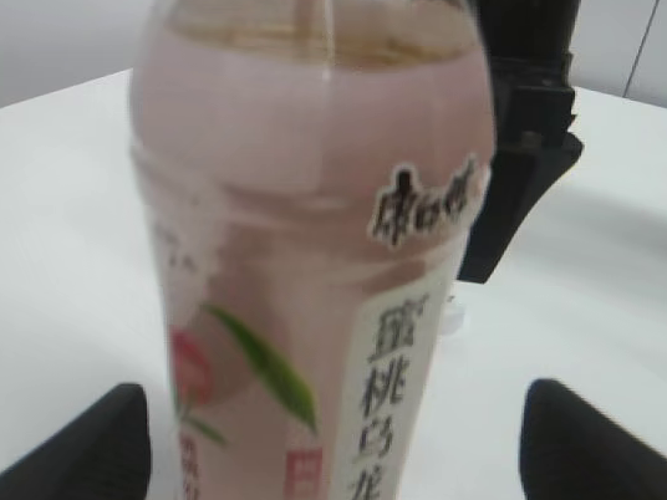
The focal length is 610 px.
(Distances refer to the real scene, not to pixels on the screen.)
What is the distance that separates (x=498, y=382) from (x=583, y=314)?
0.073 meters

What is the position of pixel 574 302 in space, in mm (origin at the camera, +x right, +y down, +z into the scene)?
(124, 27, 319)

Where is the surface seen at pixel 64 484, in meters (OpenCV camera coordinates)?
(-0.036, 0.032, 0.083)

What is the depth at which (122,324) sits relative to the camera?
262 millimetres

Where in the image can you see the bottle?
(310,251)

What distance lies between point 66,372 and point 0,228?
0.364 ft

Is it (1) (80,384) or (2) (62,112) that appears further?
(2) (62,112)

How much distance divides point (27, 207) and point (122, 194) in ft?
0.158

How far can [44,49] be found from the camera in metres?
0.589

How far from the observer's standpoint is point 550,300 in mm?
319

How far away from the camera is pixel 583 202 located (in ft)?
1.334

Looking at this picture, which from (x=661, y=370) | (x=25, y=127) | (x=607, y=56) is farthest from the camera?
(x=607, y=56)

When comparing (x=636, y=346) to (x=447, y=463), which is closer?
(x=447, y=463)

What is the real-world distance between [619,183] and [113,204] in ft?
1.099

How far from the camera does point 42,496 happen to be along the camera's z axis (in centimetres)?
7.9

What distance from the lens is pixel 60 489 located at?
8.2 centimetres

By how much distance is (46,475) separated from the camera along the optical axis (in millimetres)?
84

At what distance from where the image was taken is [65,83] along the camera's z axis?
2.031 ft
